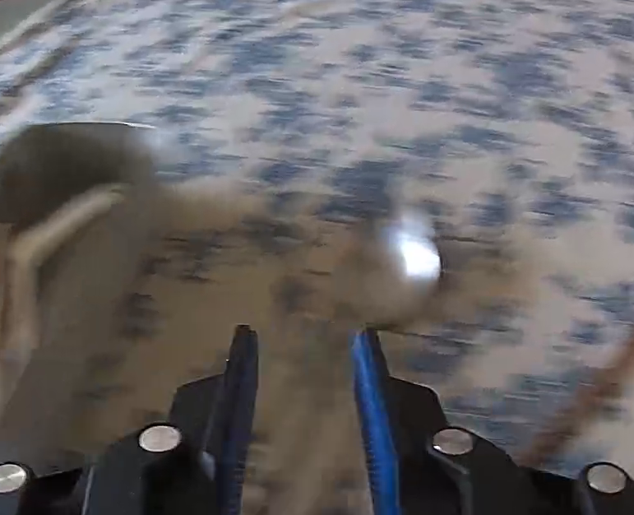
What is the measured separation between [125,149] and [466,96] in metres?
0.246

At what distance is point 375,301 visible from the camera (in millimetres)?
246

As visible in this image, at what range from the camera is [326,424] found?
20.6 cm

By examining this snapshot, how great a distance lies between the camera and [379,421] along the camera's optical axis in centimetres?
8.8

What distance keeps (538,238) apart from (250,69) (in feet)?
0.915

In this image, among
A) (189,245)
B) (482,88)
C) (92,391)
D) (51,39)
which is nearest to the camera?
(92,391)

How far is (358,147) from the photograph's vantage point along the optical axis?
325 millimetres

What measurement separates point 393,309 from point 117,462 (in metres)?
0.184

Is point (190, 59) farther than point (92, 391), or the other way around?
point (190, 59)

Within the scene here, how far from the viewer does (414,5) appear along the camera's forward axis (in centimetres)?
47.9

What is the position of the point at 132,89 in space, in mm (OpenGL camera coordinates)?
(-164, 148, -411)

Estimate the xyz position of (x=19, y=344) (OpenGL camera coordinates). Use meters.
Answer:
(-0.152, -0.047, -0.226)

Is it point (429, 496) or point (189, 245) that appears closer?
point (429, 496)

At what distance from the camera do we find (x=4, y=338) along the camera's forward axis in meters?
0.228

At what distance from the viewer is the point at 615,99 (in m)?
0.343

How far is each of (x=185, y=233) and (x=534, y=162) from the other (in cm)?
22.2

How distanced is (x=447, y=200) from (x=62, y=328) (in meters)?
0.216

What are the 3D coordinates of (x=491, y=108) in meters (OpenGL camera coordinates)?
(0.128, 0.108, -0.345)

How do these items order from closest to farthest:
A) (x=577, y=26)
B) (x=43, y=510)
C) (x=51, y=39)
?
(x=43, y=510)
(x=577, y=26)
(x=51, y=39)

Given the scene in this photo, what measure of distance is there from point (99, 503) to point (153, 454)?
14 millimetres

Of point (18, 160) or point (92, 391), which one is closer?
point (92, 391)

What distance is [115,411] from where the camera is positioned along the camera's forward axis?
0.708 ft

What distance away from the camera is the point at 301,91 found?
1.239 feet
